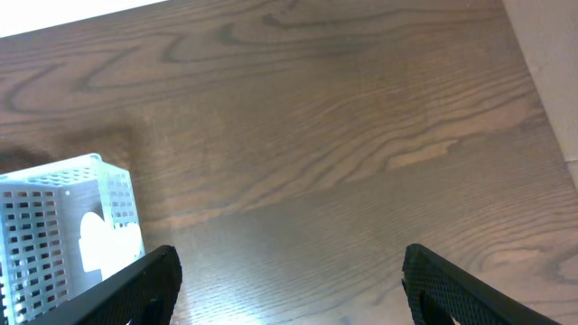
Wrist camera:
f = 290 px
jaw tip to the white basket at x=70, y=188 distance: 443 millimetres
